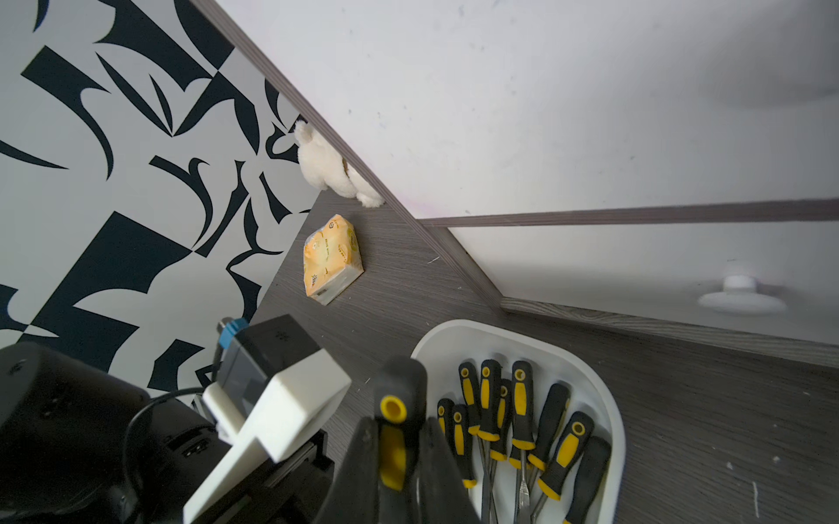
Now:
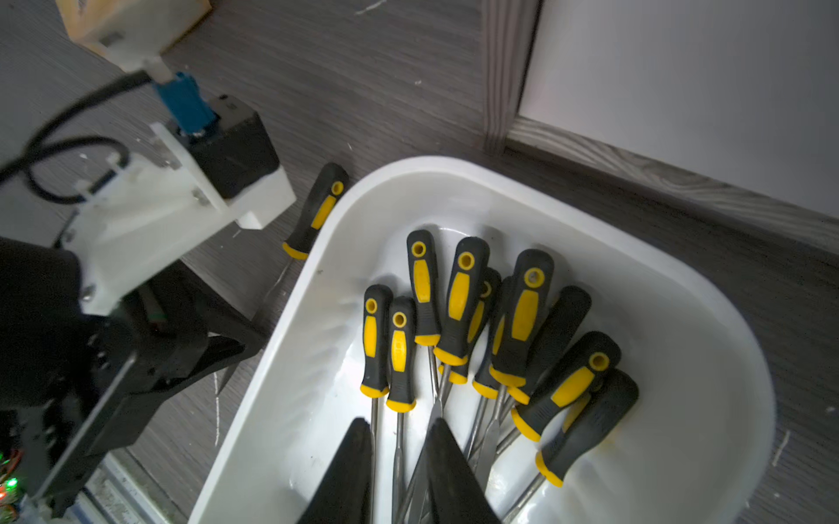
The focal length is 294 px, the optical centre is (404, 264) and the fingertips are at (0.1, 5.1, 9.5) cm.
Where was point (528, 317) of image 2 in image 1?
[522, 399]
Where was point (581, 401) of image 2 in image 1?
[577, 461]
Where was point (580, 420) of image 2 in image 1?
[578, 475]
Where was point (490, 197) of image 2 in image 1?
[492, 337]
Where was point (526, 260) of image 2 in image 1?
[515, 366]
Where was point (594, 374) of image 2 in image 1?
[578, 438]
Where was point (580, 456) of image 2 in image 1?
[589, 508]
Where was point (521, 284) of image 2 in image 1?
[514, 379]
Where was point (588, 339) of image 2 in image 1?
[572, 416]
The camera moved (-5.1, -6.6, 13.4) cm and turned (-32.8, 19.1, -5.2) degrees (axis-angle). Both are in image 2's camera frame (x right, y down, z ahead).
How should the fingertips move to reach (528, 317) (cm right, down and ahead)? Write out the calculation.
Same point in image 1: (522, 399)
Lens distortion: small
Corrected for the turn = (522, 399) rotated by (32.8, -19.1, 5.2) degrees = (407, 223)
Shift in x = 407 - 528 = -121 px
Pixels from centre = 407 - 404 = 3 px
Depth = (focal length * move right - pixels from centre * move ahead) / shift = (294 * (-5.1) - 3 * 13.4) / (-121) = (-1499.4 - 40.2) / (-121) = -1539.6 / (-121) = 12.7 cm
Right of the camera = (x - centre x) * depth / focal length = (528 - 404) * 12.7 / 294 = 5.4 cm
Down from the camera = (y - centre y) * depth / focal length = (317 - 264) * 12.7 / 294 = 2.3 cm
From the fingertips = (right, down, depth) - fingertips = (5.4, 2.3, 12.7) - (0.1, 5.1, 9.5) = (5.3, -2.8, 3.2) cm
Between the fingers? no
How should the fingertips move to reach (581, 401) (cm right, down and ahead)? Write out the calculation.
Same point in image 1: (577, 461)
Lens distortion: small
Corrected for the turn = (577, 461) rotated by (32.8, -19.1, 5.2) degrees = (438, 267)
Shift in x = 438 - 581 = -143 px
Pixels from centre = 438 - 404 = 34 px
Depth = (focal length * move right - pixels from centre * move ahead) / shift = (294 * (-5.1) - 34 * 13.4) / (-143) = (-1499.4 - 455.6) / (-143) = -1955 / (-143) = 13.7 cm
Right of the camera: about 8.3 cm
Down from the camera: about 6.0 cm
From the fingertips = (right, down, depth) - fingertips = (8.3, 6.0, 13.7) - (0.1, 5.1, 9.5) = (8.2, 0.9, 4.2) cm
Between the fingers? no
